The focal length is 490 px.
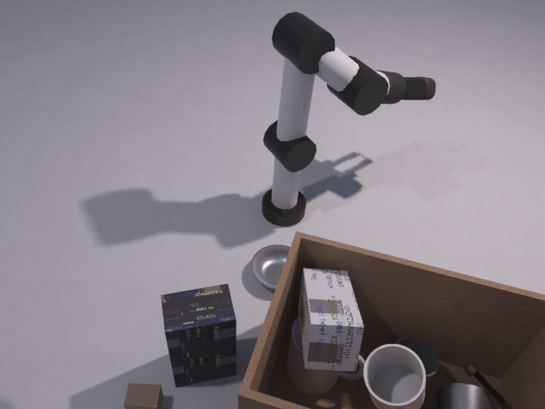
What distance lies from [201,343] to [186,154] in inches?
23.10

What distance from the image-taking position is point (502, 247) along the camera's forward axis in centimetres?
102.4

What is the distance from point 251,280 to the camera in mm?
933

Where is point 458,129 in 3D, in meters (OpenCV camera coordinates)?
(0.492, -0.199, 1.312)

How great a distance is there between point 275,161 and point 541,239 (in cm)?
58.9

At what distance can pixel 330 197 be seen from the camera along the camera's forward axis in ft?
3.62

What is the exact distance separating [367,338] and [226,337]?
27.4cm

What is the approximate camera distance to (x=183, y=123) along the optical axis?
4.165ft

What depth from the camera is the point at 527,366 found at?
0.72 metres

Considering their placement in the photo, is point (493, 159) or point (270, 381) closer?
point (270, 381)

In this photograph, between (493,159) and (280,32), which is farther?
(493,159)

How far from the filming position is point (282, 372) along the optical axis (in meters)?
0.80

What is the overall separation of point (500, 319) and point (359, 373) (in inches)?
8.66

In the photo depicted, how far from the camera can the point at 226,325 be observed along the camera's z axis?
2.242 ft

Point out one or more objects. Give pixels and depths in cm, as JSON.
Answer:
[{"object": "bolt", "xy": [493, 392], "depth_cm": 70.4}, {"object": "box", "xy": [329, 320], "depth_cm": 61.9}, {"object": "block", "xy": [143, 396], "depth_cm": 72.5}]

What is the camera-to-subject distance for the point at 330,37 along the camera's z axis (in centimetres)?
76.5

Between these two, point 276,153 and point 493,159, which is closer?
point 276,153

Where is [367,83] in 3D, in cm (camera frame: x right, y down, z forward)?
(15.2, -19.4, 78.9)
